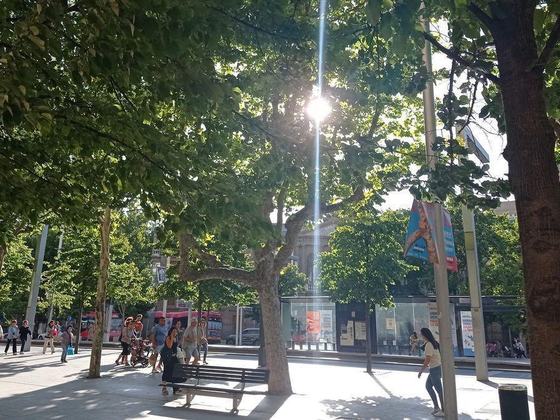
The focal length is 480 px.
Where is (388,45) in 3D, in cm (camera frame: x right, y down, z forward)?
(129, -196, 581)

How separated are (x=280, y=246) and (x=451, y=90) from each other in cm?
676

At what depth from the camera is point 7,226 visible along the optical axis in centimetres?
791

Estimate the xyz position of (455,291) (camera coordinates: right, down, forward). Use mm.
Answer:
(13945, 6481, 38992)

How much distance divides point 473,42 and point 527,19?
2436 mm

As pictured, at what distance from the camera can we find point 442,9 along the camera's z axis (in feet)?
21.0

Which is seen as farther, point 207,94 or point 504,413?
point 504,413

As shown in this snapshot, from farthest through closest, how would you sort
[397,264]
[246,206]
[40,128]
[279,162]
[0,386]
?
[397,264] → [0,386] → [279,162] → [246,206] → [40,128]

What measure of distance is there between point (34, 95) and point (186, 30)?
239 cm

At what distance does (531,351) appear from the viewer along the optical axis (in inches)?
141

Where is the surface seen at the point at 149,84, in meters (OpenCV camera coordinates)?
(-1.57, -1.51, 5.73)

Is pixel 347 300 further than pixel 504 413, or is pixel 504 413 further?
pixel 347 300

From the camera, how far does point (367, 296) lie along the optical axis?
19.9m

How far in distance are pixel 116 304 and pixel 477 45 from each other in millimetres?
47842

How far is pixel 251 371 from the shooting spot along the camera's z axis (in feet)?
33.7

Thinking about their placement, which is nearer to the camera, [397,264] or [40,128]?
[40,128]

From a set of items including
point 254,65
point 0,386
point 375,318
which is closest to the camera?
point 254,65

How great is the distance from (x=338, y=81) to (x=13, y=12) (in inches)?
224

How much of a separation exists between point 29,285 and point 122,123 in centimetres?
2892

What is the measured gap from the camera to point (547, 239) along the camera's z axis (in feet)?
11.7

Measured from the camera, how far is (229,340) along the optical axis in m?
46.2

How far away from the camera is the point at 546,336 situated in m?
3.45

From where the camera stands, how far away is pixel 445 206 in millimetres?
12459
